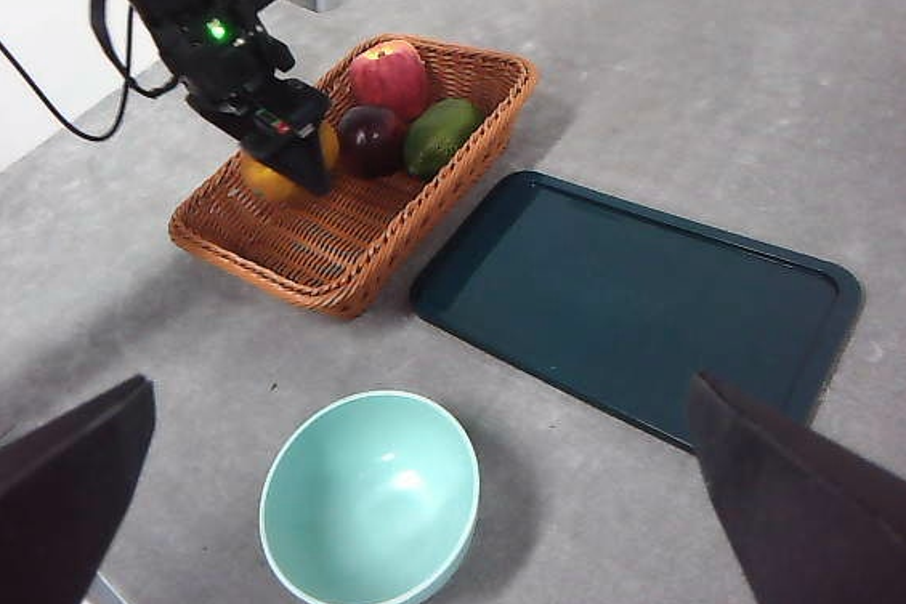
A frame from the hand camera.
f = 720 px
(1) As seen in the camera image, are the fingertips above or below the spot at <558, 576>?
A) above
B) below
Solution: A
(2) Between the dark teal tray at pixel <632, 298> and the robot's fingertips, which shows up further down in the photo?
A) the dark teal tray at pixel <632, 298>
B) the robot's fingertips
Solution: B
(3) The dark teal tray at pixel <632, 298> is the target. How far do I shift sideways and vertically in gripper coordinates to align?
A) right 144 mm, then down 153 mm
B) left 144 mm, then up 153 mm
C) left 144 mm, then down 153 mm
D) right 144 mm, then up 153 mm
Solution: A
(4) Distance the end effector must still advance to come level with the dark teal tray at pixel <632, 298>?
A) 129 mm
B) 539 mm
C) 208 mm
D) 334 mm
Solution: D
